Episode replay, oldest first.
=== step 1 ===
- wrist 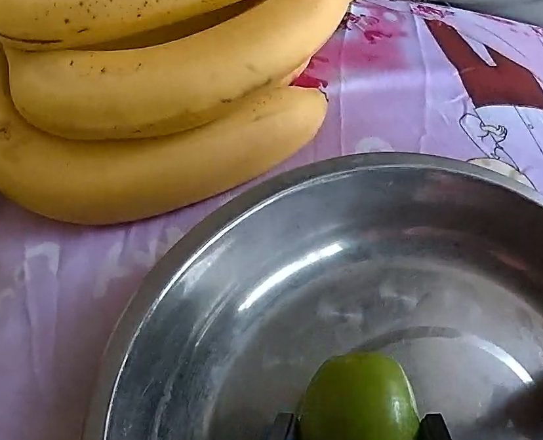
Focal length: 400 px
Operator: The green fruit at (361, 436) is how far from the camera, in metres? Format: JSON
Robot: {"estimate_m": 0.091}
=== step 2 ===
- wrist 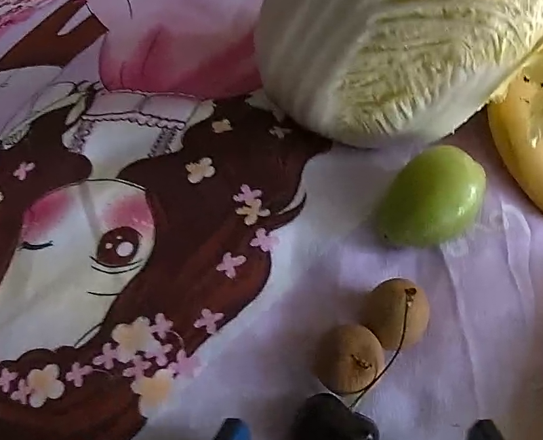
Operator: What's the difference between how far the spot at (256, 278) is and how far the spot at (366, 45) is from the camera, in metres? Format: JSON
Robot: {"estimate_m": 0.025}
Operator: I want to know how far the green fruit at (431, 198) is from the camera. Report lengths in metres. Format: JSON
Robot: {"estimate_m": 0.151}
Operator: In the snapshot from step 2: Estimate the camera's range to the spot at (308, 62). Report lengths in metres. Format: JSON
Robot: {"estimate_m": 0.150}
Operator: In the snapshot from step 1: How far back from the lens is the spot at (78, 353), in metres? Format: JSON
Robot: {"estimate_m": 0.138}
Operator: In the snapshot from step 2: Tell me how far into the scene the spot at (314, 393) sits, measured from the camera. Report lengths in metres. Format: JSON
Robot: {"estimate_m": 0.132}
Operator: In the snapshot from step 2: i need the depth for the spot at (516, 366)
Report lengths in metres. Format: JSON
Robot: {"estimate_m": 0.138}
